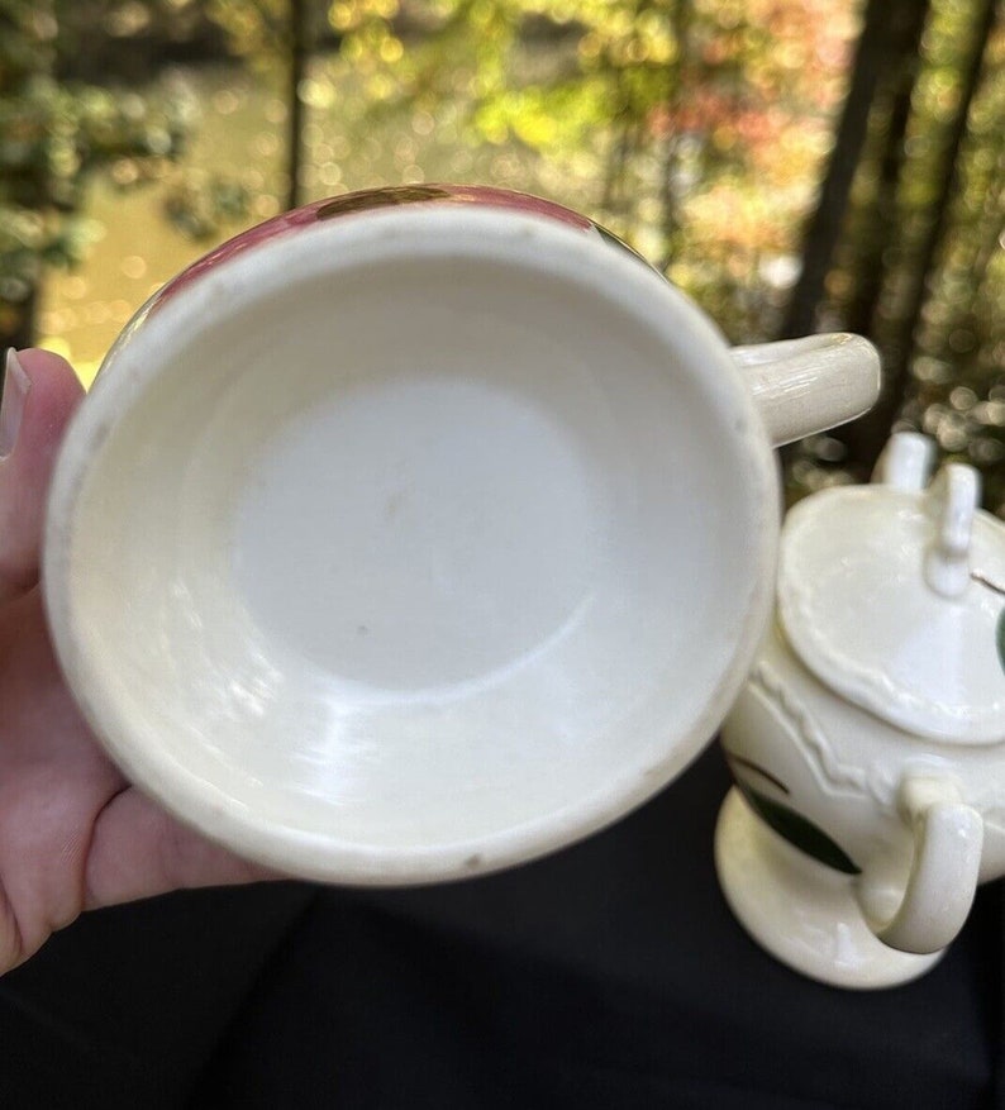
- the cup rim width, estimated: 3.2 in
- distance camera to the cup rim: 6.5 in
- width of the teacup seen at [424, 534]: 3.3 in
